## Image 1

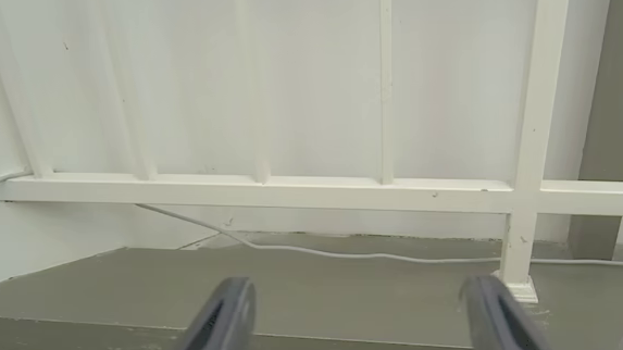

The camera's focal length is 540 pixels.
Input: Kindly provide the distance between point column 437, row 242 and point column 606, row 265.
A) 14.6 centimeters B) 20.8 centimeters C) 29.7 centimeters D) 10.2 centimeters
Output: C
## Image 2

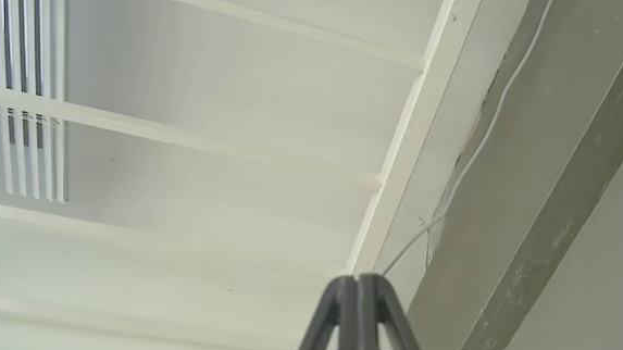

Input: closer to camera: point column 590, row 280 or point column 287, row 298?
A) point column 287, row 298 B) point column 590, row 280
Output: B
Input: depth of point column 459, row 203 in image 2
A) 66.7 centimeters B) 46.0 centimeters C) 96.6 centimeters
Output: C
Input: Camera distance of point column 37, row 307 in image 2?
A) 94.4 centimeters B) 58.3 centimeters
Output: A
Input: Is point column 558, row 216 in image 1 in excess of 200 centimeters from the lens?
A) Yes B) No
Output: B
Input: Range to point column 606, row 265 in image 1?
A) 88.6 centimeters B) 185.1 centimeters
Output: A
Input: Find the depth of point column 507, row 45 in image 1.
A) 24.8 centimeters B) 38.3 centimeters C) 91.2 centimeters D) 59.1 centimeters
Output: C
